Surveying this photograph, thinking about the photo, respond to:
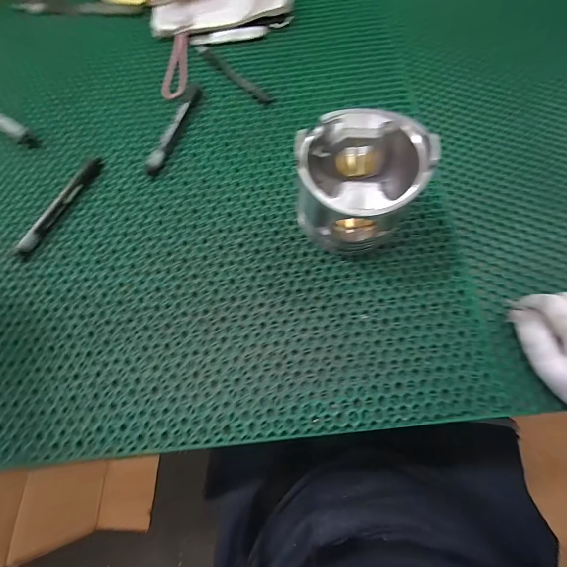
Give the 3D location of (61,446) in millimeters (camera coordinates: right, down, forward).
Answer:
(-209, 153, 270)

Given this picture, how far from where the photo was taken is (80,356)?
0.29 metres

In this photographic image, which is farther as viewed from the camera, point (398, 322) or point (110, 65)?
point (110, 65)

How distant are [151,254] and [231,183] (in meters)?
0.13

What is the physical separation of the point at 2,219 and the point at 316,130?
0.38 metres

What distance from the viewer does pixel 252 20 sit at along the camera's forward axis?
0.41 m

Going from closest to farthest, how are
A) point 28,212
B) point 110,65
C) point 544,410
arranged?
point 544,410 < point 28,212 < point 110,65

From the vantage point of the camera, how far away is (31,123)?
37.9 cm

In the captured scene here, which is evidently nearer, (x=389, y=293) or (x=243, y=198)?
(x=389, y=293)

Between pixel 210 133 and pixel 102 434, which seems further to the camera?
pixel 210 133

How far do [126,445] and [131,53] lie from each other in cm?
51.3

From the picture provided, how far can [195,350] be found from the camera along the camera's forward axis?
294mm

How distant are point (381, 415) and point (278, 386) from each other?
0.10m

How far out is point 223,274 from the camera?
12.36 inches

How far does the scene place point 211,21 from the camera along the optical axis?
41.8 centimetres

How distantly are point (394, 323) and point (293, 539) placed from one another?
10.24 inches

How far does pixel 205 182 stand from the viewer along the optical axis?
35.1 centimetres

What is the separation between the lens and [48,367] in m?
0.29

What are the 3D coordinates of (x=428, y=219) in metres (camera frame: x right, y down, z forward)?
(0.164, -0.072, 0.324)

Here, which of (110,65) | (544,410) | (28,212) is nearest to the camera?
(544,410)

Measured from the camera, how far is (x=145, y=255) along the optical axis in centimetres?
32.3

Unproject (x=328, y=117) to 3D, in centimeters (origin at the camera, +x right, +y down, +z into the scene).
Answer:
(4.1, -15.1, 26.1)

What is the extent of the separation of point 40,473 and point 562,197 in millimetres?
1157
